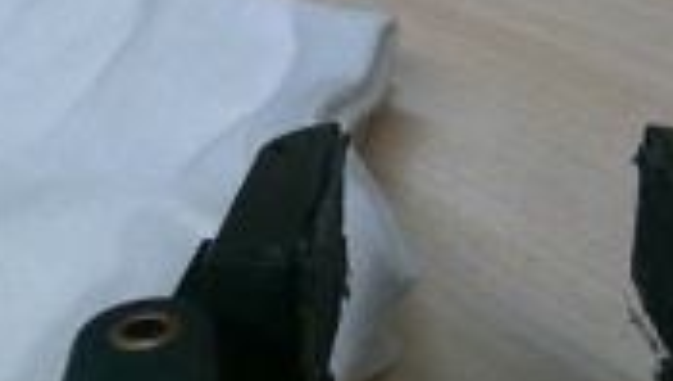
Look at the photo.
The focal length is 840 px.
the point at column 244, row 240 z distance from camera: 7 cm
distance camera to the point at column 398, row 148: 15 cm
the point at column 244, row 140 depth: 14 cm
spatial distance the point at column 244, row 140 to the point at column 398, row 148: 3 cm
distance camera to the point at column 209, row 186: 14 cm
